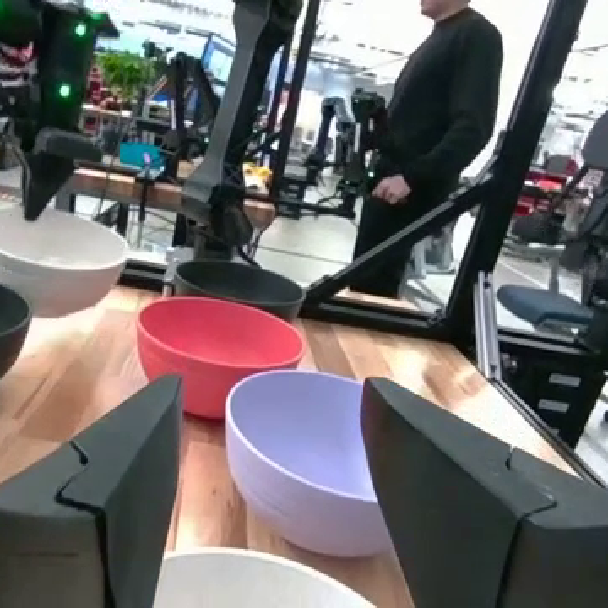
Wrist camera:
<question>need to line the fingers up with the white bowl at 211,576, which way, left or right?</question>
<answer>left</answer>
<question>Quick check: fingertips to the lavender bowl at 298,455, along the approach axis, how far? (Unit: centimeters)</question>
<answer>about 24 centimeters</answer>
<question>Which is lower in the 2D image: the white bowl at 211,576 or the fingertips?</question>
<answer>the white bowl at 211,576</answer>
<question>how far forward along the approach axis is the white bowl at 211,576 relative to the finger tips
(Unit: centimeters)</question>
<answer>about 8 centimeters</answer>
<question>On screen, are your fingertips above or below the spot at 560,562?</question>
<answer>above</answer>
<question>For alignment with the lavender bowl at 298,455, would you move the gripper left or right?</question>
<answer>right</answer>
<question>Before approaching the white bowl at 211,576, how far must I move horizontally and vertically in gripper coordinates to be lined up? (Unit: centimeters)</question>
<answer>left: 2 centimeters and down: 13 centimeters</answer>
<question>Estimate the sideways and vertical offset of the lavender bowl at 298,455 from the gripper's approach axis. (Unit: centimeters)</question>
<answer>right: 4 centimeters and down: 18 centimeters</answer>
